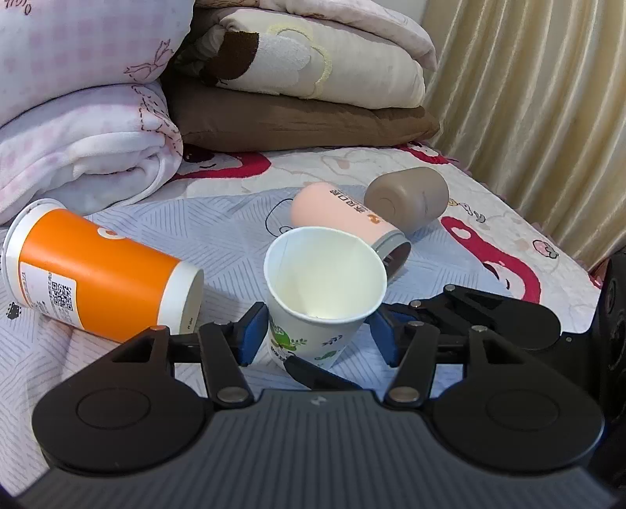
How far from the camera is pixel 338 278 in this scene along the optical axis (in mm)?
164

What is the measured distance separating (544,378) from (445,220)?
0.453 metres

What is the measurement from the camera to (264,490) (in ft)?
0.114

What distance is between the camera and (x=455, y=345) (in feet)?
0.292

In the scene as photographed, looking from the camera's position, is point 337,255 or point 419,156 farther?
point 419,156

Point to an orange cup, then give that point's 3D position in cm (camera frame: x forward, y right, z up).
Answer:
(98, 274), at (12.9, -12.1, -1.8)

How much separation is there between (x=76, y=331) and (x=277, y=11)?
50.7 cm

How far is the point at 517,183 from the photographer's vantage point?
0.786 m

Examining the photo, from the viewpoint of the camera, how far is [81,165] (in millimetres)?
218

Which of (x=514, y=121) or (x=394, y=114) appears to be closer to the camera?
(x=394, y=114)

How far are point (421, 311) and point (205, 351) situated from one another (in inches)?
5.14

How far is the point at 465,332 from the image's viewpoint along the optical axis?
0.137 m

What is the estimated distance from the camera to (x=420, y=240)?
350 millimetres

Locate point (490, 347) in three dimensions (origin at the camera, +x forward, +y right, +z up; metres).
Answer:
(0.081, 0.059, -0.036)

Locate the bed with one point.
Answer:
[234, 231]

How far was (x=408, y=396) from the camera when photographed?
0.059 m

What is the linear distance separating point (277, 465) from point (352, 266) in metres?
0.126

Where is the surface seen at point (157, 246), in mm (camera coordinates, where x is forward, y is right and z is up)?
(238, -144, -4)

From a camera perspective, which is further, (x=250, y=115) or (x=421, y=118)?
(x=421, y=118)

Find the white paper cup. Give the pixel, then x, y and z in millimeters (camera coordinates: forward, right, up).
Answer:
[322, 289], at (165, 4, -27)
